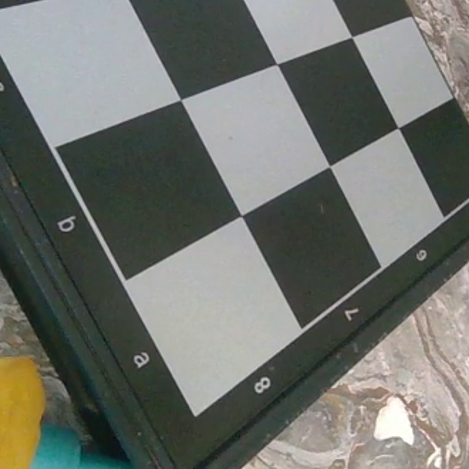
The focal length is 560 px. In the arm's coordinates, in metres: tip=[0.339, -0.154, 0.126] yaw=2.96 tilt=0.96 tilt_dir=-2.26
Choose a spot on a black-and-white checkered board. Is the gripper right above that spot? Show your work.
Black-and-white checkered board: at (205, 107)
Going straight down, the gripper lands at: (168, 384)
Error right in the image ≈ 0.002 m
Error up in the image ≈ 0.081 m
Image right, in the arm's axes = (cos(yaw), sin(yaw)) = (cos(2.96), sin(2.96)) = (-0.984, 0.181)
Image up, in the arm's axes = (-sin(yaw), cos(yaw)) = (-0.181, -0.984)
Move = error right · image right + error up · image up = 0.002 · (-0.984, 0.181) + 0.081 · (-0.181, -0.984) = (-0.017, -0.079) m
New position = tip + move = (0.339, -0.154) + (-0.017, -0.079) = (0.322, -0.233) m
Length of the move = √((-0.017)² + (-0.079)²) = 0.081 m
Lined up (within 0.02 m)? 0.081 ≥ 0.02, so no
